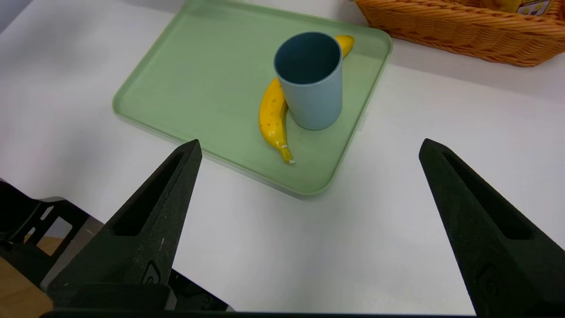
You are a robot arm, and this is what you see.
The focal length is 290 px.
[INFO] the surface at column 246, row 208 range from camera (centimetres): 35.6
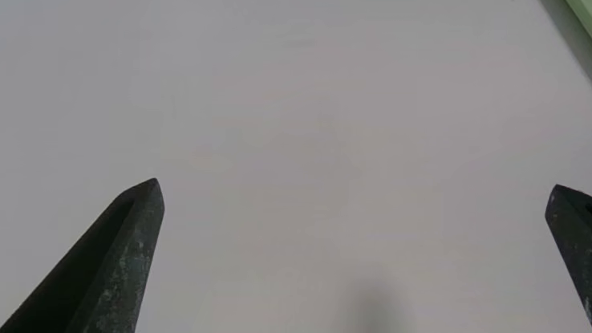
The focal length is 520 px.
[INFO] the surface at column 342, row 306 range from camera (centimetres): 18.4
